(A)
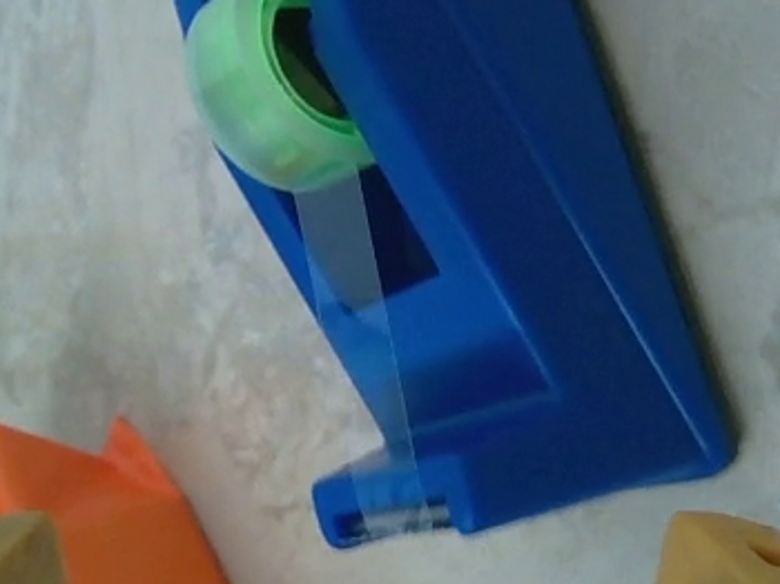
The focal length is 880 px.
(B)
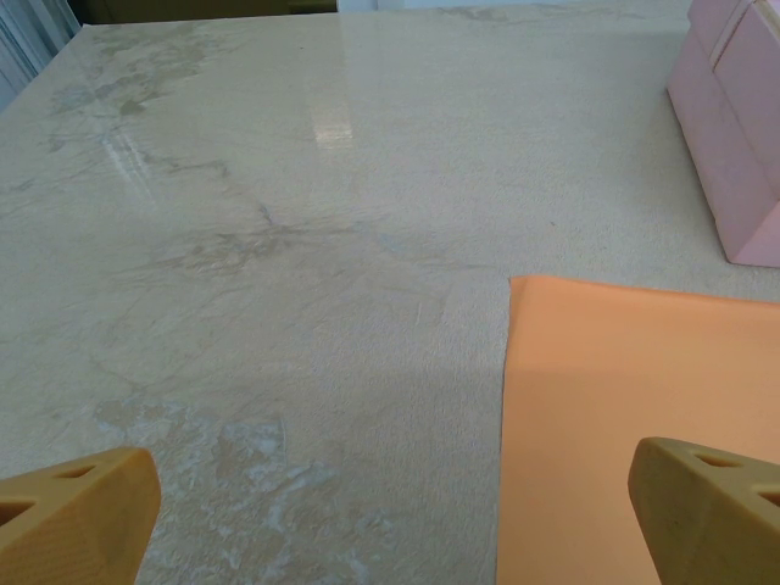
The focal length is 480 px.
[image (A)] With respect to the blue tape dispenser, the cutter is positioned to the left in the frame.
